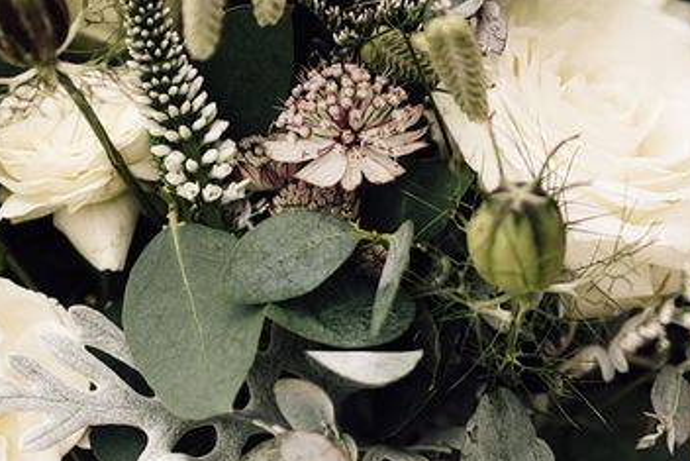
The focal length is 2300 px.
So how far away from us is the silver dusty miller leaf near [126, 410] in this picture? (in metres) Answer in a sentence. Seen from the camera, the silver dusty miller leaf near [126, 410] lies at a depth of 0.66 m.
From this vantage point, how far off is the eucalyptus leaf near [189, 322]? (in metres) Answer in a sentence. The camera sees the eucalyptus leaf near [189, 322] at a depth of 0.64 m.
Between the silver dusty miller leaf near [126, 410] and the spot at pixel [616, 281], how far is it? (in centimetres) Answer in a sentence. The silver dusty miller leaf near [126, 410] lies at a distance from the spot at pixel [616, 281] of about 15 cm.
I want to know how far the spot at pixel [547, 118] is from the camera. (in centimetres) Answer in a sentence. From the lens, the spot at pixel [547, 118] is about 67 cm away.
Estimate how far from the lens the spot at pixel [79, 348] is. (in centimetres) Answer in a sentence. The camera sees the spot at pixel [79, 348] at a depth of 66 cm.
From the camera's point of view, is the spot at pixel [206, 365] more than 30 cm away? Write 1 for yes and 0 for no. 1
